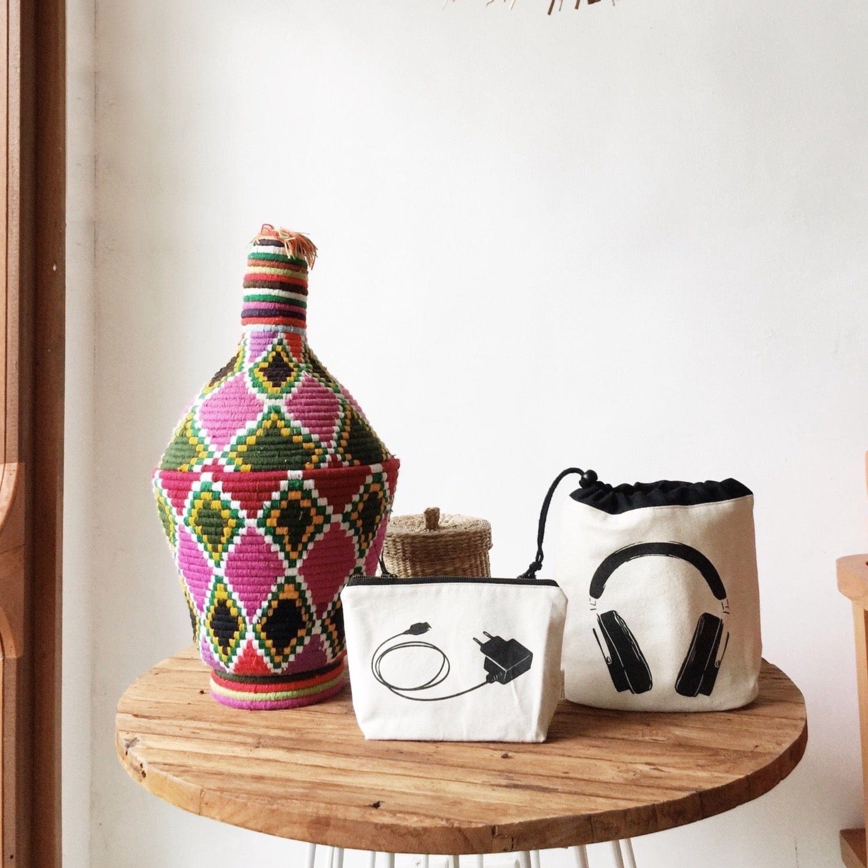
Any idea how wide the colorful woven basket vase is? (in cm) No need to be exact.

22 cm

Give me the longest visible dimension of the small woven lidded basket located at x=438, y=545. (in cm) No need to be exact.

12 cm

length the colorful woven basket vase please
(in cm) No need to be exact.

45 cm

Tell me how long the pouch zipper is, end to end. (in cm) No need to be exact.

19 cm

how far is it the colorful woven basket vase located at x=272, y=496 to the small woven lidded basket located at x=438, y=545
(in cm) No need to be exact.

31 cm

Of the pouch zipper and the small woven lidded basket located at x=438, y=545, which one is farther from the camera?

The small woven lidded basket

